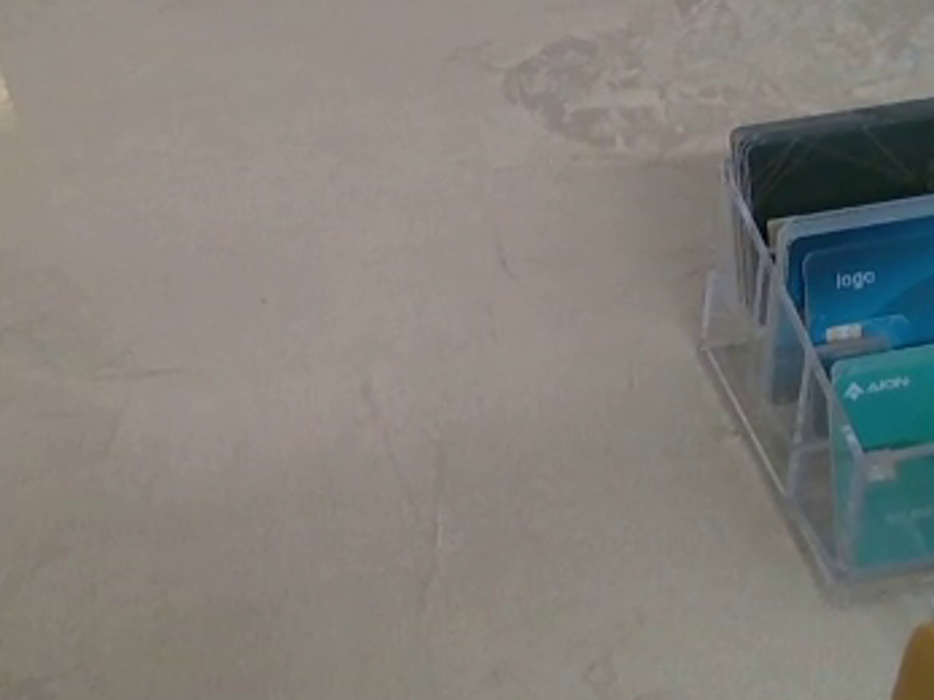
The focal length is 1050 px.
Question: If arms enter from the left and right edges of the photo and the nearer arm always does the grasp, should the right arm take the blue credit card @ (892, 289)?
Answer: Yes.

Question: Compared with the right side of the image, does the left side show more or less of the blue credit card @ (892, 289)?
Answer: Less.

